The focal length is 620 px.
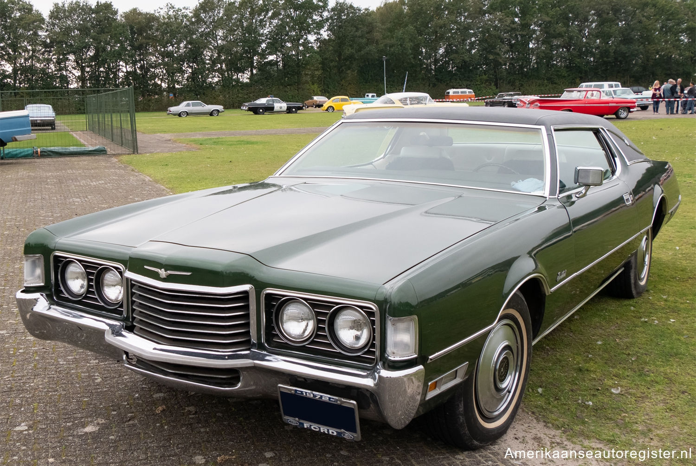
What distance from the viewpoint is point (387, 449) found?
2.69m

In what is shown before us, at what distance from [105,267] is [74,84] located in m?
73.0

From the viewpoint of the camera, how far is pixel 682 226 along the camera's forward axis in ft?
23.5

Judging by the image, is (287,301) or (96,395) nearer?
(287,301)

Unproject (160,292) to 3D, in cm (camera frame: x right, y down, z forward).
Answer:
(-75, 24, 246)

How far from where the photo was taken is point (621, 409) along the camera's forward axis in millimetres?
3066

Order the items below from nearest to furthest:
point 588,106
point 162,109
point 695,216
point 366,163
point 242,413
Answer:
point 242,413 < point 366,163 < point 695,216 < point 588,106 < point 162,109

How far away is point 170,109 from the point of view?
53062 millimetres

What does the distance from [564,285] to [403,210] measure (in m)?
0.95

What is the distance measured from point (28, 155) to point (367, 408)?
56.2 ft

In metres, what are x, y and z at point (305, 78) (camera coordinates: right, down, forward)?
(-5.44, -19.78, 79.06)

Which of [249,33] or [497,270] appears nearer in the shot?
[497,270]

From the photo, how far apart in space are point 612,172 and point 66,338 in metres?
3.62

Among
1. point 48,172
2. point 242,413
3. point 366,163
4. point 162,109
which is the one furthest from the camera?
point 162,109

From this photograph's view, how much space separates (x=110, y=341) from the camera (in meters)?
2.62

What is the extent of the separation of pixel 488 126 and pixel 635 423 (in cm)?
182

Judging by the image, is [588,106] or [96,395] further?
[588,106]

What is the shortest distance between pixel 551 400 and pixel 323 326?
1.54 meters

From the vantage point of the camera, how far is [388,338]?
2.12 meters

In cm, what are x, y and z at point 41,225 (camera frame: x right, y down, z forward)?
(-377, -9, 758)

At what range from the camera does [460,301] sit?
7.61 ft

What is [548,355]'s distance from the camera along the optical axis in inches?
147

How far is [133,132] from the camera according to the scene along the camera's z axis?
18.2 meters
